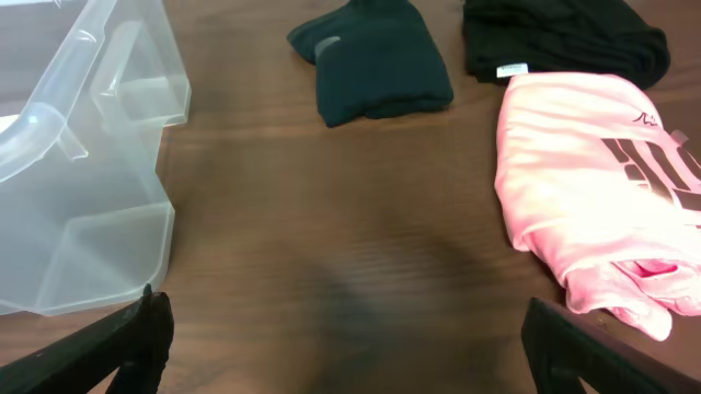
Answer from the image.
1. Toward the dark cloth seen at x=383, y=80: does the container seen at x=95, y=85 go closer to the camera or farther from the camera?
Farther.
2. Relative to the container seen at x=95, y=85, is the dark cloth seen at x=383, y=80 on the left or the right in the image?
Right.
